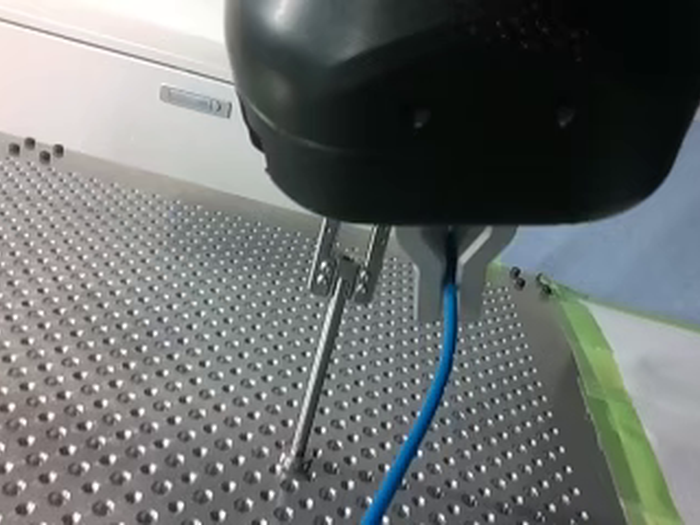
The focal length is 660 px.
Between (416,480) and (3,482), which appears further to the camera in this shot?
(416,480)

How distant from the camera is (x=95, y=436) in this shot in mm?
348

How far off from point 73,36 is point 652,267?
0.98m

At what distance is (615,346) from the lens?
611mm

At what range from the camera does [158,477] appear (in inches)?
13.04

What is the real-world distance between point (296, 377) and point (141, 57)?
87.6 centimetres

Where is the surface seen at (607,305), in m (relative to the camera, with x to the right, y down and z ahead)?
(0.289, 0.048, 0.731)

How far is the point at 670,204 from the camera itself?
0.98 m

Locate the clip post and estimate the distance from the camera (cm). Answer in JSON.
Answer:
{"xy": [320, 359], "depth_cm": 33.6}

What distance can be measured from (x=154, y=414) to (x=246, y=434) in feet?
0.17

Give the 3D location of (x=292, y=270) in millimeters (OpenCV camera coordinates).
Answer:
(-51, 7, 588)

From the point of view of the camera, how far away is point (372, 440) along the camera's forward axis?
39.6 centimetres

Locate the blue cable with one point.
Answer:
(434,381)

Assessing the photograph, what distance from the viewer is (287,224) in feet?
2.26

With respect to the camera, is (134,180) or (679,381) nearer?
(679,381)

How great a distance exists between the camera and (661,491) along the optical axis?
418 mm

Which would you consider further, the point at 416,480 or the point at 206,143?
the point at 206,143

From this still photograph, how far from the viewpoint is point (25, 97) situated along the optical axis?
3.889 feet

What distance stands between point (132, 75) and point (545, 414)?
3.102 feet
